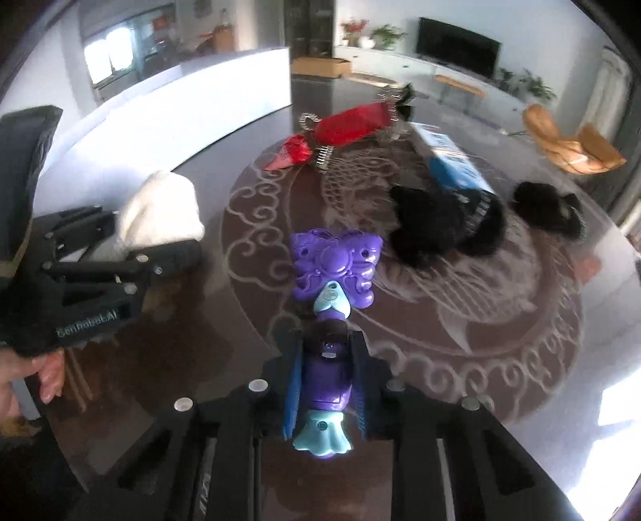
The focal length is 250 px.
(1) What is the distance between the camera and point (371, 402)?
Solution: 2.9 inches.
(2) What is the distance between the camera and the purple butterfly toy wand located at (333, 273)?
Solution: 5.4 inches.
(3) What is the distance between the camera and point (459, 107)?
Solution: 73.8 inches.
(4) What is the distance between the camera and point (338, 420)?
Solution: 3.8 inches.
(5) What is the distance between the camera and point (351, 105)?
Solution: 14.1 inches.
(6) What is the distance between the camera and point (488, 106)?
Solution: 66.1 inches.
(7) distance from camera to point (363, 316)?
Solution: 5.9 inches from the camera.
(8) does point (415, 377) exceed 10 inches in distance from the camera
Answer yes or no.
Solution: No.
